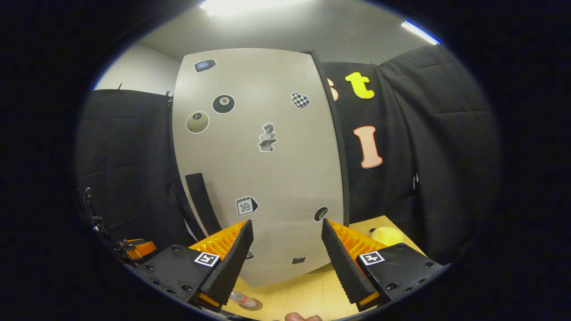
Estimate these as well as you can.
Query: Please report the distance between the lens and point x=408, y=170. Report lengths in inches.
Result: ~28.3 inches
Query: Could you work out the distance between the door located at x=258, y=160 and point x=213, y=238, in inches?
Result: ~8.5 inches
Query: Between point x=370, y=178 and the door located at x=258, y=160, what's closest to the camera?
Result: the door located at x=258, y=160
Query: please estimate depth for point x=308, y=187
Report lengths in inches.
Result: ~13.0 inches
